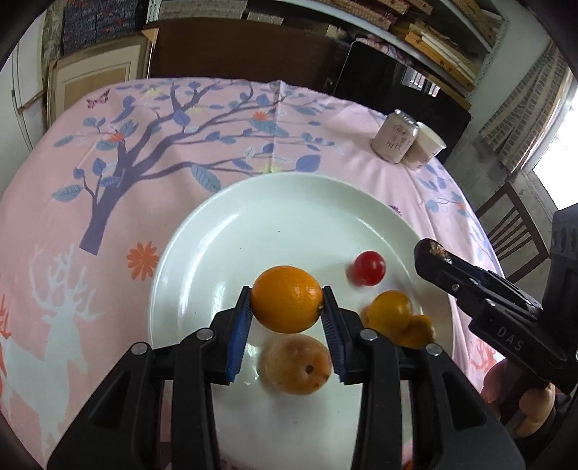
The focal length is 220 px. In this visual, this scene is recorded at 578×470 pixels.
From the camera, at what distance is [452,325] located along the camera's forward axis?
0.16 meters

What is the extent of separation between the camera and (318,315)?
0.11 meters

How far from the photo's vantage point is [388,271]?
0.20 metres

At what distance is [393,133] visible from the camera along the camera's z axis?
0.32 metres

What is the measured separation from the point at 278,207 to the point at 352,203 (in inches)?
3.09

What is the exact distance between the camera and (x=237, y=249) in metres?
0.17

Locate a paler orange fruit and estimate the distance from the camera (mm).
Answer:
[296, 363], 111 mm

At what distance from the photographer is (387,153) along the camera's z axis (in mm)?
350

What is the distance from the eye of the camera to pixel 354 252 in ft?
0.68

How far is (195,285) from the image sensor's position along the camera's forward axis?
0.14m

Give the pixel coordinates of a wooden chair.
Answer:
[513, 231]

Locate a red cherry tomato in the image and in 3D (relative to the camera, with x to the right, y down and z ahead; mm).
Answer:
(369, 268), at (69, 25, 175)

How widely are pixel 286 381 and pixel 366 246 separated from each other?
15.1 centimetres

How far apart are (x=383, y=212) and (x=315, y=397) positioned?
0.611ft

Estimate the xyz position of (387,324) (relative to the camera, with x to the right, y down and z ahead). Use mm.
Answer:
(77, 65, 146)

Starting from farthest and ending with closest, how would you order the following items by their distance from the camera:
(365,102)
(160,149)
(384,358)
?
(365,102) > (160,149) > (384,358)

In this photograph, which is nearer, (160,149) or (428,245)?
(428,245)

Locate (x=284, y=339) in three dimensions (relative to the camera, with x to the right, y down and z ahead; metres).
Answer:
(-0.001, 0.061, 0.124)

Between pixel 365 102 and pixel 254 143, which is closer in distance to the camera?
pixel 254 143

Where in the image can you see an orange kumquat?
(287, 298)

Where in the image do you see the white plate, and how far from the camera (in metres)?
(275, 203), 0.196 metres

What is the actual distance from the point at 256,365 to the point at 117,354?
103 mm
